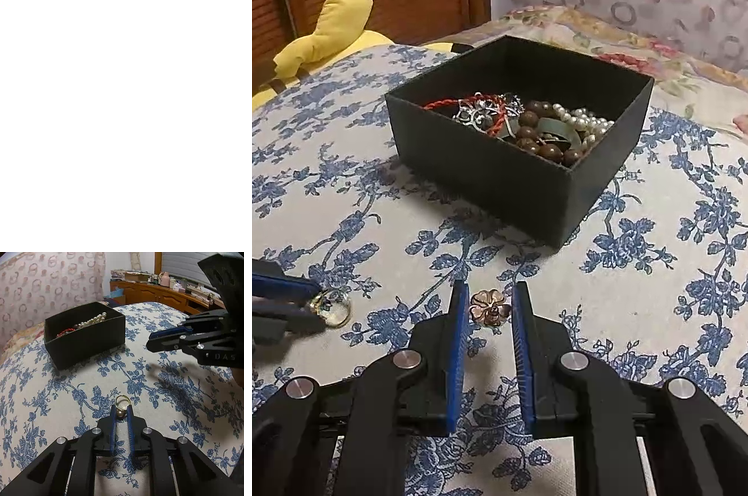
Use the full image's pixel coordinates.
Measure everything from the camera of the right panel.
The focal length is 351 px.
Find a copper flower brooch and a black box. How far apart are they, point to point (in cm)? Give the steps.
Copper flower brooch: pixel (488, 306), depth: about 12.4 cm
Black box: pixel (503, 176), depth: about 17.2 cm
Gap in the image plane: about 5.2 cm
Depth gap = 17.2 - 12.4 = 4.8 cm
Total distance = sqrt(gap in the image plane^2 + depth gap^2) = sqrt(5.2^2 + 4.8^2) = 7.1 cm
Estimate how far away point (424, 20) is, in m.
1.087
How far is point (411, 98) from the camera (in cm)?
21.6
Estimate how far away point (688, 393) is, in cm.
6.2
